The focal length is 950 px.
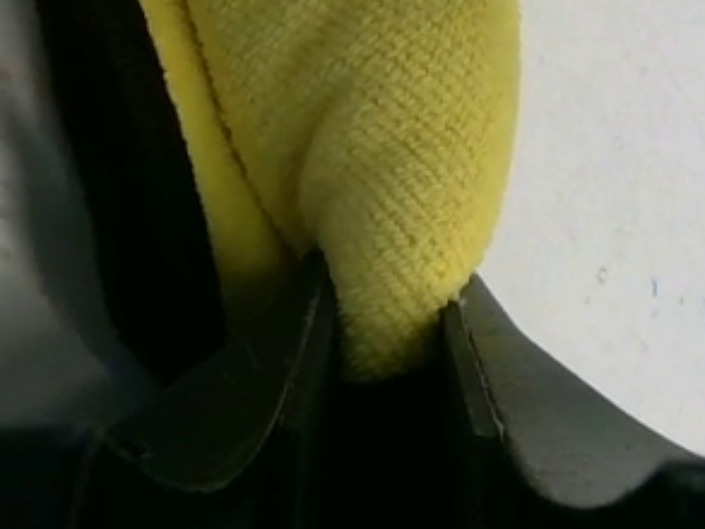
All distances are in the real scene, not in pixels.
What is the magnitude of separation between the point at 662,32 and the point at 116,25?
18.4 centimetres

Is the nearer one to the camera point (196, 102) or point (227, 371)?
point (227, 371)

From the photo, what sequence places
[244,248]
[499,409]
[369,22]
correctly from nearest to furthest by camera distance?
[499,409], [369,22], [244,248]

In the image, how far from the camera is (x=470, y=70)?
0.406 feet

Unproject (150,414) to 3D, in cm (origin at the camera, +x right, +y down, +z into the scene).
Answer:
(-1.8, 1.3, 8.6)

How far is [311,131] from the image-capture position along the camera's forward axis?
5.02 inches

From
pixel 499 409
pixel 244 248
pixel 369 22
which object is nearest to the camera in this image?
pixel 499 409

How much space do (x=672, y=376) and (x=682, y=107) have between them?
0.08 metres

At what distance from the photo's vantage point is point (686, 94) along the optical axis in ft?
0.92

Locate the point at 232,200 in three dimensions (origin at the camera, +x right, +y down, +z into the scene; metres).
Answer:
(-0.018, -0.010, 0.141)

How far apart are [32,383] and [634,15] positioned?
188 millimetres

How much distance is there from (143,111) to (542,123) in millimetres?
113

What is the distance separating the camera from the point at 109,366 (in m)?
0.14

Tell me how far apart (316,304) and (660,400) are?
19.0 cm

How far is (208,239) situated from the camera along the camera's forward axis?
0.478 feet

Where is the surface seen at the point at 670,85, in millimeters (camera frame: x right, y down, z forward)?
(93, -53, 270)

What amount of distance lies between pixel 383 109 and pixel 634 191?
0.15 meters

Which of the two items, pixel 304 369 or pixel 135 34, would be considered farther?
pixel 135 34

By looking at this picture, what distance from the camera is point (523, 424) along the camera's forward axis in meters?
0.08

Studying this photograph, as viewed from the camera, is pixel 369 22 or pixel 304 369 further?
pixel 369 22

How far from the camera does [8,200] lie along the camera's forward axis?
0.13 metres

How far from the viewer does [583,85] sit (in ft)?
0.77

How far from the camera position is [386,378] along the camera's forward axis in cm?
12.6
